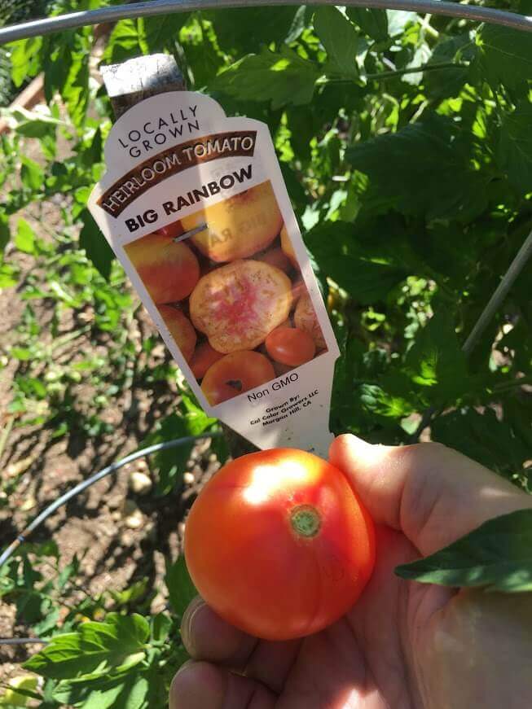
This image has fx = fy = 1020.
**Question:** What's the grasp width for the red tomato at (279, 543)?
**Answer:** 2.5 inches

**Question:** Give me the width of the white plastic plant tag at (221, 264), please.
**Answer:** 2.2 inches

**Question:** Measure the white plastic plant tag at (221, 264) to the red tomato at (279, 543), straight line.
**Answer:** 3.8 inches

